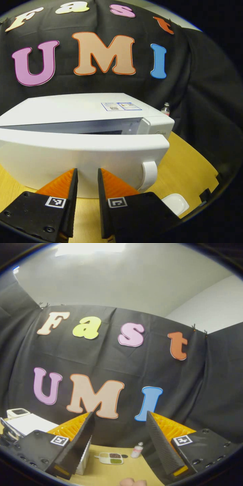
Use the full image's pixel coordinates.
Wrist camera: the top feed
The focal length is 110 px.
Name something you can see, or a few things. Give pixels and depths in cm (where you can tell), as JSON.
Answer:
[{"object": "door", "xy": [75, 157], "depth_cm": 11.1}, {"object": "white loop handle", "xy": [149, 174], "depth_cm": 13.2}, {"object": "white microwave oven", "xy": [75, 109], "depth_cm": 20.1}, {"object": "small white dish", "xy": [176, 203]}]

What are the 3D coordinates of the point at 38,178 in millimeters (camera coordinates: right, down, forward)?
(-143, 123, 129)

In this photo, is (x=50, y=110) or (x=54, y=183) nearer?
(x=54, y=183)

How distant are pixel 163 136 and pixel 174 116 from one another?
2.752ft

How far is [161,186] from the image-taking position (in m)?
0.285

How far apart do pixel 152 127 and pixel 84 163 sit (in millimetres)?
135

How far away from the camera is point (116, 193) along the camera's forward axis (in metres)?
0.082

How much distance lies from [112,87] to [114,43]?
0.977 ft

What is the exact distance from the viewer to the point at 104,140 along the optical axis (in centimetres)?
12.2

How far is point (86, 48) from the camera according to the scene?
16.09 inches

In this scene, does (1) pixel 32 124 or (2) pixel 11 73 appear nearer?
(1) pixel 32 124

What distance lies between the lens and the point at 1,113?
0.351 metres

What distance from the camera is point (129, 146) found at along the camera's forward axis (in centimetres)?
12.3

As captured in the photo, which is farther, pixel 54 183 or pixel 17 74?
pixel 17 74

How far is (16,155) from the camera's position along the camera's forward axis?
0.093 meters

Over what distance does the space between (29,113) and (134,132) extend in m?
0.221

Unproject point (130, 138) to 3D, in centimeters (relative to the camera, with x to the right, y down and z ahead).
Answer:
(1.3, 2.4, 13.4)

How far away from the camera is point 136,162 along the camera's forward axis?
138 mm
